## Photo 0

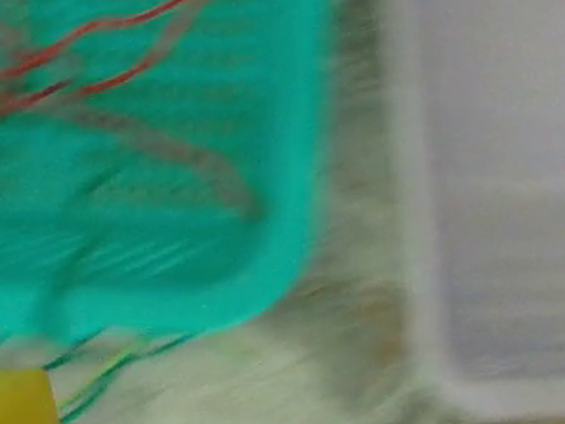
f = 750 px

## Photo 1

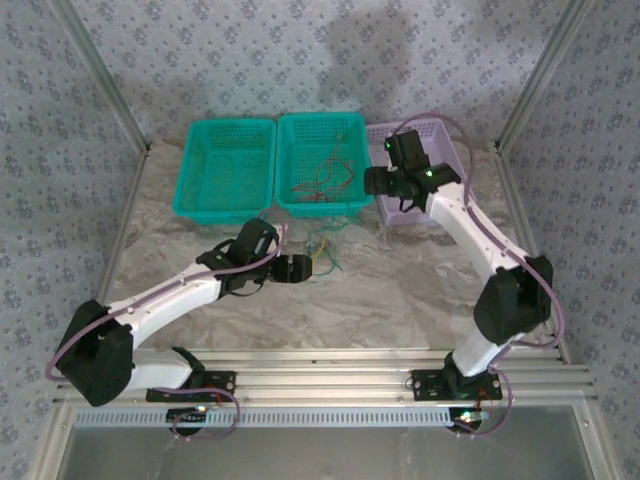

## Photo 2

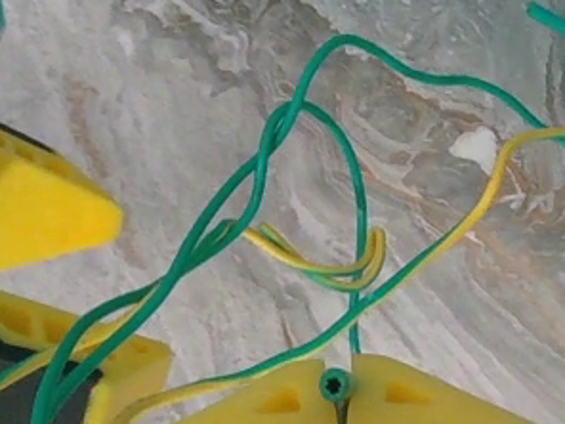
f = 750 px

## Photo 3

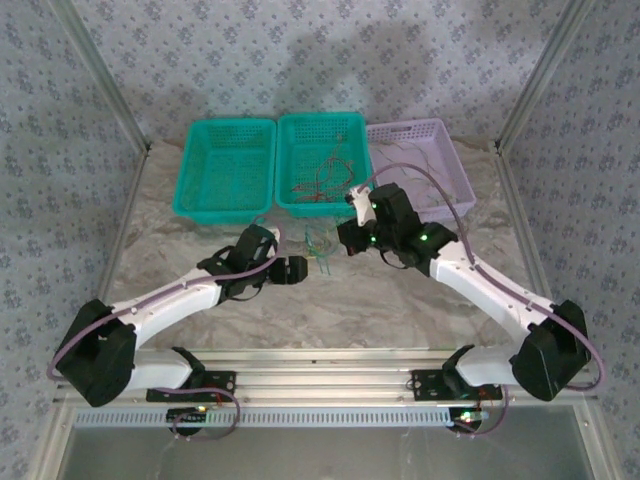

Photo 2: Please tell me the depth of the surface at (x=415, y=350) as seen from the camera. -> ~29.8 cm
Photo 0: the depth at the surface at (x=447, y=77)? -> ~30.7 cm
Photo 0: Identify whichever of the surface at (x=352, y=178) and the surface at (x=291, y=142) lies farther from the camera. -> the surface at (x=352, y=178)
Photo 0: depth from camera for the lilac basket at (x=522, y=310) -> ~29.1 cm
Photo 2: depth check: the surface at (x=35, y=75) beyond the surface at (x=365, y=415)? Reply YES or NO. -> YES
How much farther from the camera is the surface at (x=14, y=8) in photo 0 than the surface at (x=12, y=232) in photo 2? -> 7.2 cm
